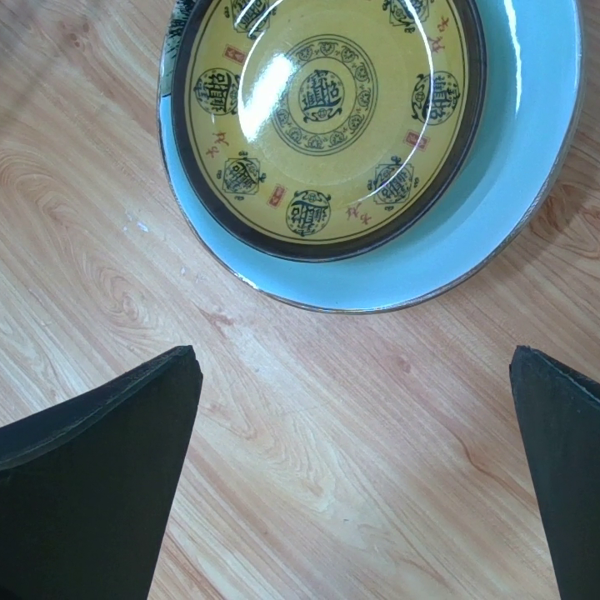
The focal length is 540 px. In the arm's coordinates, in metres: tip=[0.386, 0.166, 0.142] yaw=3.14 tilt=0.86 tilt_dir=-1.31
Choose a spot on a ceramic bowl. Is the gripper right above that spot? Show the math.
Ceramic bowl: pixel (367, 117)
Where the gripper would land: (431, 318)
Gap right in the image ≈ -0.023 m
Gap up in the image ≈ 0.093 m
Image right, in the arm's axes = (cos(yaw), sin(yaw)) = (cos(3.14), sin(3.14)) = (-1.000, 0.002)
Image up, in the arm's axes = (-sin(yaw), cos(yaw)) = (-0.002, -1.000)
Move = gap right × image right + gap up × image up = -0.023 × (-1.000, 0.002) + 0.093 × (-0.002, -1.000) = (0.023, -0.093) m
New position = tip + move = (0.386, 0.166) + (0.023, -0.093) = (0.409, 0.073) m
Distance to move = √(0.023² + (-0.093)²) = 0.096 m
Lined up (within 0.02 m)? 0.096 ≥ 0.02, so no
